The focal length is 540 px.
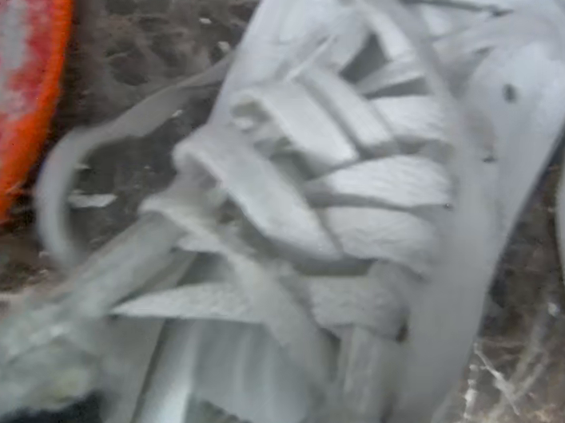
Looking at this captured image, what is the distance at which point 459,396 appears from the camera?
0.572ft

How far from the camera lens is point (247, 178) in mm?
92

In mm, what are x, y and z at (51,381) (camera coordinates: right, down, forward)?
(-33, 23, 86)

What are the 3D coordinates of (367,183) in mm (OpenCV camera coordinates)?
(15, -5, 93)

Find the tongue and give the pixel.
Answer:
(241, 377)

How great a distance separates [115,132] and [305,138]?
0.131 meters

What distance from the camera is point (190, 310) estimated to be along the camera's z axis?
90 millimetres

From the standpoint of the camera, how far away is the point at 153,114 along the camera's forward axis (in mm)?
207

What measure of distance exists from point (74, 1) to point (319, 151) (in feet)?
0.533

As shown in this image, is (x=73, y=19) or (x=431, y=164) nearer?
(x=431, y=164)

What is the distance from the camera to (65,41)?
0.680 feet

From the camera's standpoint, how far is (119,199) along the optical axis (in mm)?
210

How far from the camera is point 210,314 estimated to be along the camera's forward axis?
0.091m

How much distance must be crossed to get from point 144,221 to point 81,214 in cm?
13.4

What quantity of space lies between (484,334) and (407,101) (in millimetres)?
102

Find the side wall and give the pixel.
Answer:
[362, 389]

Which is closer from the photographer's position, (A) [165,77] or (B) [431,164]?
(B) [431,164]

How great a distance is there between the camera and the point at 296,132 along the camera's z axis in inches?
3.88
